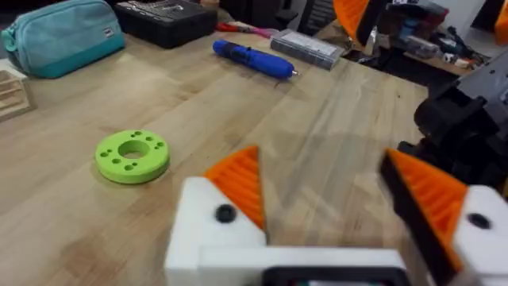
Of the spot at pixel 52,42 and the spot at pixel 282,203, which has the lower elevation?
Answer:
The spot at pixel 282,203.
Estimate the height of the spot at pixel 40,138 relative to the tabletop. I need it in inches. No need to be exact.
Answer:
Approx. 0 inches.
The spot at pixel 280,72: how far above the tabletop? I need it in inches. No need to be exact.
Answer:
Approx. 1 inch.
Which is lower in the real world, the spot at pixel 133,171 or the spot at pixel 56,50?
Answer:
The spot at pixel 133,171.
